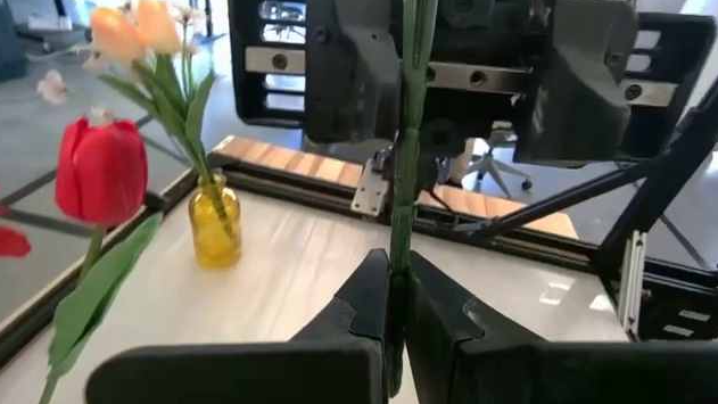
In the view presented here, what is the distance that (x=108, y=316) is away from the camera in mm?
430

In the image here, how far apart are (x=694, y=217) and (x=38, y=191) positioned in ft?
13.960

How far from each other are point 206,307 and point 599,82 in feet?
1.551

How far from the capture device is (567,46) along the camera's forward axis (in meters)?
0.130

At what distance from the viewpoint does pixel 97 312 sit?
0.189 m

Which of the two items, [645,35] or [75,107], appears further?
[75,107]

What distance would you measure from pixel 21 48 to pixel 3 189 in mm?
1622

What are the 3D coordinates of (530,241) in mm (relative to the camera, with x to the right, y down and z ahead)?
(317, 74, 675)

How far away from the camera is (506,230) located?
0.635m

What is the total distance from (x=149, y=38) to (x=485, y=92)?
30.2 centimetres

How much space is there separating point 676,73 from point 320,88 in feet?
0.448

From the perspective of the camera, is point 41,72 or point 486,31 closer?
point 486,31

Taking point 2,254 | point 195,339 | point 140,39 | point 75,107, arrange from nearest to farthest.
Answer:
point 2,254 → point 140,39 → point 195,339 → point 75,107

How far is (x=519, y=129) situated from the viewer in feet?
0.503

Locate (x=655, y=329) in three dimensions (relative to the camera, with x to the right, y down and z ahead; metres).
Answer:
(0.540, 0.232, 0.658)

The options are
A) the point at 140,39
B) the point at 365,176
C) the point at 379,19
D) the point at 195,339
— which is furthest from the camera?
the point at 365,176

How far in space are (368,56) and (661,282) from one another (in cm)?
75.3

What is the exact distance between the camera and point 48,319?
41.0 centimetres

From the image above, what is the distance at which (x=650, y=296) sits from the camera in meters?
0.638

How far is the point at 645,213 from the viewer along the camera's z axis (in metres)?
0.568

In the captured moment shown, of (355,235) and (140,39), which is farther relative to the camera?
(355,235)

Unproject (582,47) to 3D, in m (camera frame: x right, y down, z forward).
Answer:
(0.079, -0.055, 0.129)

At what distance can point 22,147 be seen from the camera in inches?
80.20
